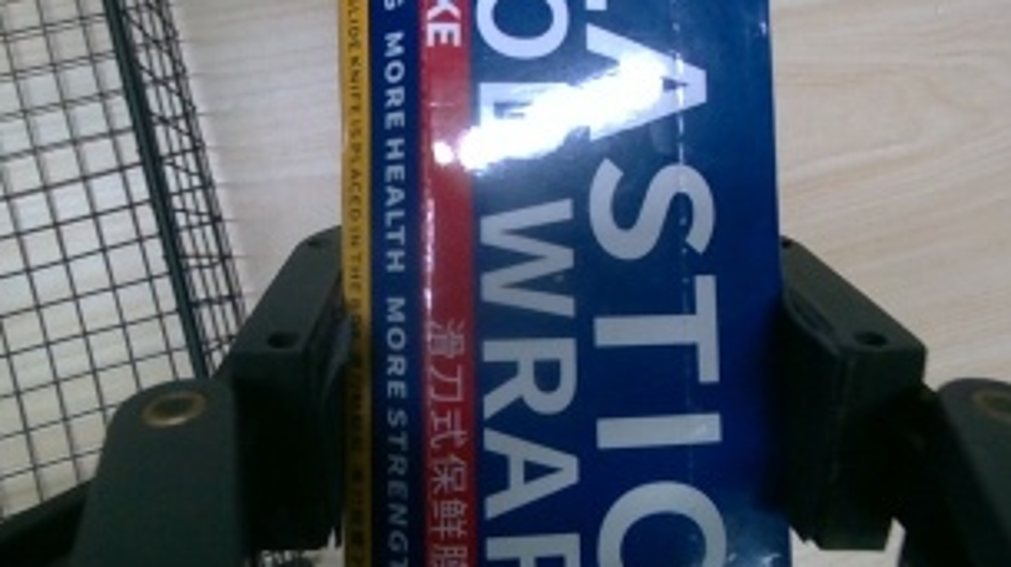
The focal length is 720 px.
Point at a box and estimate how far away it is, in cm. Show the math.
Pixel: (561, 190)
Opposite edges: (345, 233), (776, 228)
Size in pixels = sqrt((776 - 345)**2 + (233 - 228)**2) = 431 px
True size ~ 5.1 cm
Distance = focal length * true size / size in pixels = 720 * 5.1 / 431 = 8.5 cm
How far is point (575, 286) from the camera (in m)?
0.081
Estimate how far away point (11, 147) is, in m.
0.240
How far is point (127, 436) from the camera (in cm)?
6.4
